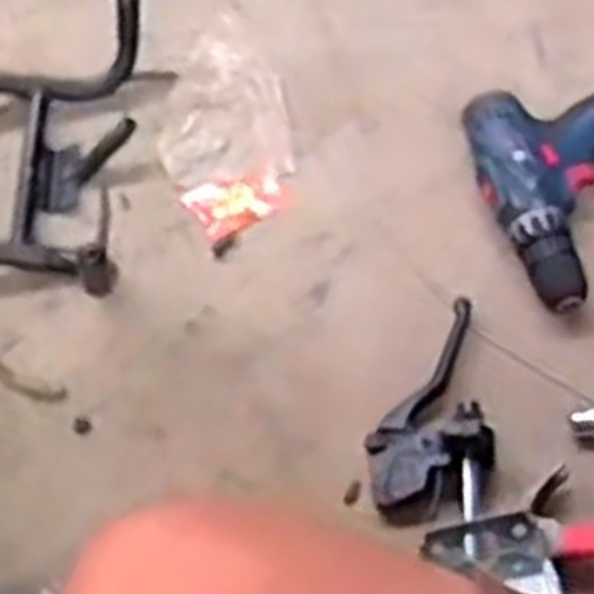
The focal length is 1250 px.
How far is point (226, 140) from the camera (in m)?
1.012
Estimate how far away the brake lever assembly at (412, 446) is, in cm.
86.5
